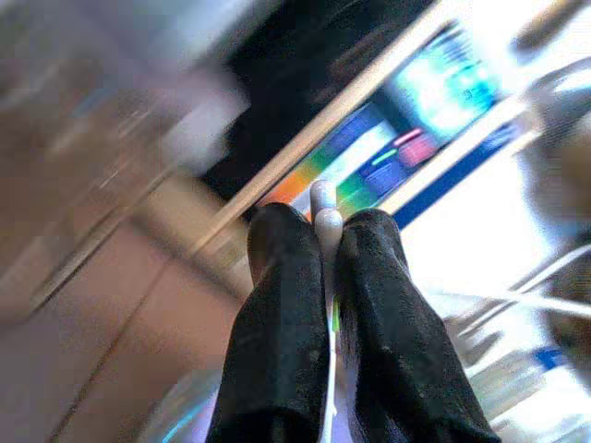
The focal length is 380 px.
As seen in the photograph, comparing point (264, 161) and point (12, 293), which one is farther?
point (264, 161)

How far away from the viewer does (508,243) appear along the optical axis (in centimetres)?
52.0

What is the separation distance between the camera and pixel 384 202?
302 mm

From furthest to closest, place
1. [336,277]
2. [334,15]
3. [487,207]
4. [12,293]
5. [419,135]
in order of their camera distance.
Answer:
[487,207], [419,135], [334,15], [12,293], [336,277]

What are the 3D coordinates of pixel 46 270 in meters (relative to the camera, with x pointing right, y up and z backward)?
(-0.107, -0.020, -0.158)

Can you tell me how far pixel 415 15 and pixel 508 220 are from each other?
36.0cm

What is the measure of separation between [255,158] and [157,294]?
0.120 m

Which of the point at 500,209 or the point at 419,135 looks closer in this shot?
the point at 419,135

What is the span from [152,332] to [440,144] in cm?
24.4

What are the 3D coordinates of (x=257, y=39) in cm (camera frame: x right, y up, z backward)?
(-2.7, 12.3, -24.8)

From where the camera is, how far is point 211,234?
1.005 feet

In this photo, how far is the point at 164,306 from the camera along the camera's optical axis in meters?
0.254

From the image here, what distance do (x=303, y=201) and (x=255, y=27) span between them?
0.421ft

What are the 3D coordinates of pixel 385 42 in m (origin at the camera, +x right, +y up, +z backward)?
(0.060, 0.123, -0.252)

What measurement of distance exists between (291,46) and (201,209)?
13.8 cm

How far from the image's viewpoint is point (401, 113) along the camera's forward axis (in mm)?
273

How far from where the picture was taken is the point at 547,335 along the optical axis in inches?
22.25

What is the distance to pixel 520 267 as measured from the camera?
533 mm

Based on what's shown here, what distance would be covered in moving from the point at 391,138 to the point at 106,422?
0.813ft

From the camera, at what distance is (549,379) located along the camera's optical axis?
0.558 metres

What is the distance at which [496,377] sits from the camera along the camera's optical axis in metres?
0.567

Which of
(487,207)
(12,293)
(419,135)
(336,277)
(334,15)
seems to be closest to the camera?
(336,277)
